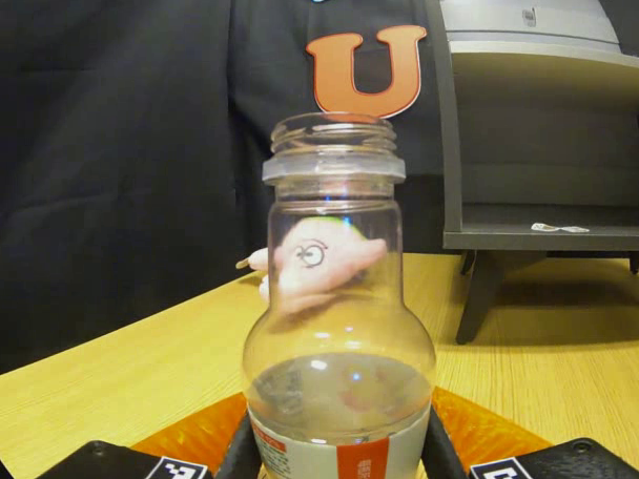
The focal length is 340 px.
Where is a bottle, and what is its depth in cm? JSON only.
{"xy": [336, 359], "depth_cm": 8.9}
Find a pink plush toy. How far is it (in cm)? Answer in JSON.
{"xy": [323, 254], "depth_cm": 9.4}
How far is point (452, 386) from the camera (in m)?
0.246
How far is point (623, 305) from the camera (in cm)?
33.5
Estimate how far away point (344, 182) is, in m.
0.092
